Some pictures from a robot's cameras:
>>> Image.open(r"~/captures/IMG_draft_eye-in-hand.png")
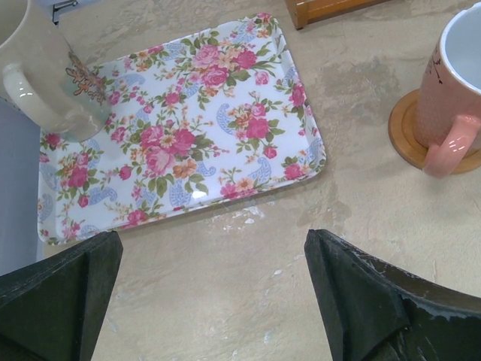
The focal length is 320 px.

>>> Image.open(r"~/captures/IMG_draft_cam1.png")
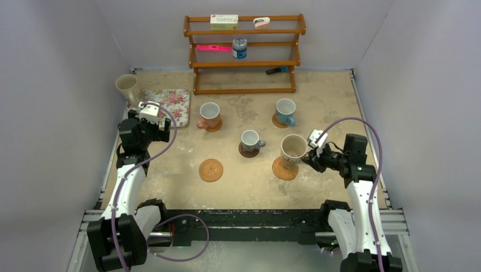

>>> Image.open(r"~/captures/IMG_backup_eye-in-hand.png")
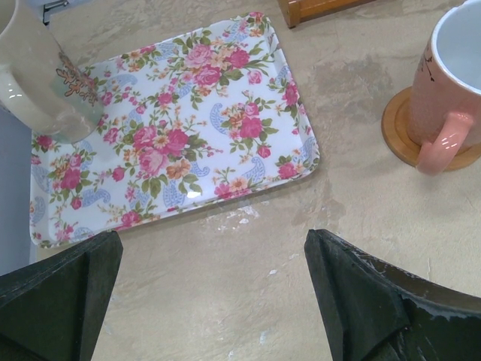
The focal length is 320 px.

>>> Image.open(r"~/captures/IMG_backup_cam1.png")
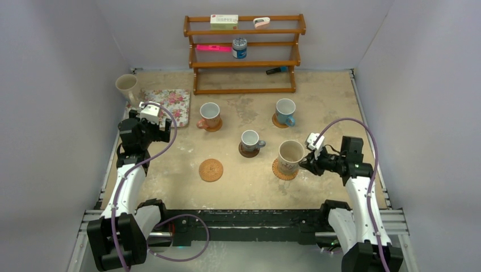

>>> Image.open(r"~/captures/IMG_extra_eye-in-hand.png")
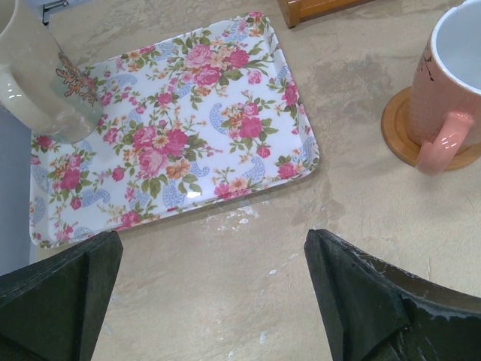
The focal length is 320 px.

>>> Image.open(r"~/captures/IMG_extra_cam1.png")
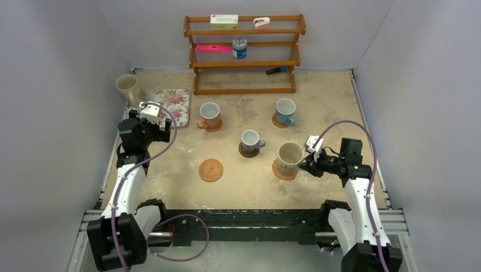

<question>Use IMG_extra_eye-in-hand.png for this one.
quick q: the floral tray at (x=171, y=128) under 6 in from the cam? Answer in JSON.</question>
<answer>{"answer": false}</answer>
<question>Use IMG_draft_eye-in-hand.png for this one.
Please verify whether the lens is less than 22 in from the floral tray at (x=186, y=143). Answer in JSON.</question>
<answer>{"answer": true}</answer>
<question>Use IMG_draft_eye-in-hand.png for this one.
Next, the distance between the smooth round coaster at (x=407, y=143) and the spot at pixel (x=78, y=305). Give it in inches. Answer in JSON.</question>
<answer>{"answer_in": 11.5}</answer>
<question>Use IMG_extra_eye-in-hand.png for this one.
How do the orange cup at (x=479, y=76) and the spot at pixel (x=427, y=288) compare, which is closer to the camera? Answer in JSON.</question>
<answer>{"answer": "spot at pixel (x=427, y=288)"}</answer>
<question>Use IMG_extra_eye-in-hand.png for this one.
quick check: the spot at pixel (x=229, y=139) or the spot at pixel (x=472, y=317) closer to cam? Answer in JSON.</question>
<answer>{"answer": "spot at pixel (x=472, y=317)"}</answer>
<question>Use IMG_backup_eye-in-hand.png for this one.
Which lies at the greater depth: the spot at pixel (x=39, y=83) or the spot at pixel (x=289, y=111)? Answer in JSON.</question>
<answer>{"answer": "spot at pixel (x=289, y=111)"}</answer>
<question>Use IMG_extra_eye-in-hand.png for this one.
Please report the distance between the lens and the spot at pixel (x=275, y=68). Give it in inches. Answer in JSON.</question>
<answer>{"answer_in": 13.8}</answer>
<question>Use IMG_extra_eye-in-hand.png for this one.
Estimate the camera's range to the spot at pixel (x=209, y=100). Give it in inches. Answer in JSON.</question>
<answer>{"answer_in": 13.9}</answer>
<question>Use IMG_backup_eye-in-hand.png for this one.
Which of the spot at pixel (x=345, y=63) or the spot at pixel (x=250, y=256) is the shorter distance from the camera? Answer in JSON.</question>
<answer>{"answer": "spot at pixel (x=250, y=256)"}</answer>
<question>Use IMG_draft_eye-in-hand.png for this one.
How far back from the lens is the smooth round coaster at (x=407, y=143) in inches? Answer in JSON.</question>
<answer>{"answer_in": 11.7}</answer>
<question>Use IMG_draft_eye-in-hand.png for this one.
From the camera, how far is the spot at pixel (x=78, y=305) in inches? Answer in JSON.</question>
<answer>{"answer_in": 4.2}</answer>
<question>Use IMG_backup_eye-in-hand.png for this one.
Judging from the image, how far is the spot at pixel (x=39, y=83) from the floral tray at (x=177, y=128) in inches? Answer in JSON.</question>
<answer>{"answer_in": 5.2}</answer>
